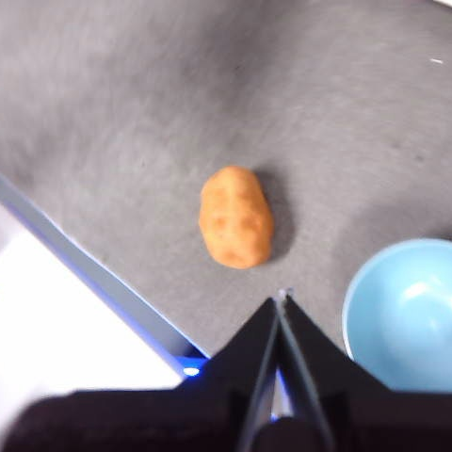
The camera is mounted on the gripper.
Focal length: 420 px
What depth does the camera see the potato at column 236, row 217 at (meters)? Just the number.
0.361
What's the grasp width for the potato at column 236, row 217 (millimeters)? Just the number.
65
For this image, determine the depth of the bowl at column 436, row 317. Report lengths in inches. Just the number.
13.6
